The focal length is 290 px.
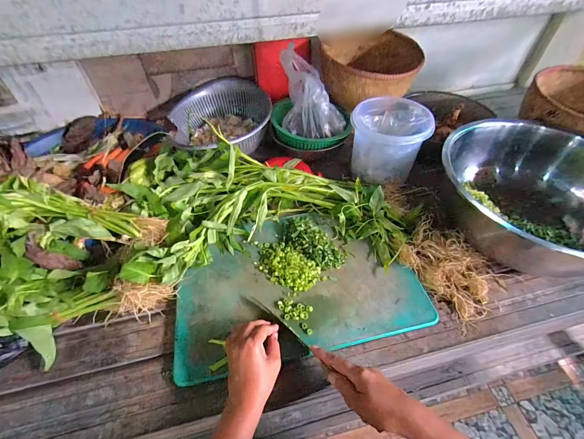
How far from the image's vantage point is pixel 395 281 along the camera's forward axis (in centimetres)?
55.1

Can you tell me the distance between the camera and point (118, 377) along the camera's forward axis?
459 millimetres

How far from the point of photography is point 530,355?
105.4 cm

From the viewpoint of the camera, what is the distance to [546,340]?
1104mm

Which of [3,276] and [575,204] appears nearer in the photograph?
[3,276]

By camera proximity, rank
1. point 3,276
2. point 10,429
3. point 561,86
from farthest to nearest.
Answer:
point 561,86, point 3,276, point 10,429

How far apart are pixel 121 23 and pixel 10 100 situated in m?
0.817

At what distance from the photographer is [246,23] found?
291mm

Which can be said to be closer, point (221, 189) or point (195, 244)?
point (195, 244)

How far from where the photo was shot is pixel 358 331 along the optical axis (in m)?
0.491

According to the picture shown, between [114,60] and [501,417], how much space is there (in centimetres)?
183.7

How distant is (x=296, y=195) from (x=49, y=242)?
49.5 centimetres

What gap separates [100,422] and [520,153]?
927mm

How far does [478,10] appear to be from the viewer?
33.5 cm

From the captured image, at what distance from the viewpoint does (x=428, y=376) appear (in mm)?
1038

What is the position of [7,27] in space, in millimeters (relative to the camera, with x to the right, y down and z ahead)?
(-244, -165, 250)

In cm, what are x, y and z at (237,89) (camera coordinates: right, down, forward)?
(-16.3, -38.7, 86.9)

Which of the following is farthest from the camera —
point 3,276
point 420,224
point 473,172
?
point 473,172

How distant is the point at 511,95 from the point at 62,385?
1580 millimetres

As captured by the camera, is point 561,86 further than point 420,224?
Yes

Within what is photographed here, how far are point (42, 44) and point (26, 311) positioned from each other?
1.340ft

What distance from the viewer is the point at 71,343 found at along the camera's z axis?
1.608 feet

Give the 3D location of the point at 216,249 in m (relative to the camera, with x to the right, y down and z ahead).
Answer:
(-0.155, 0.062, 0.598)
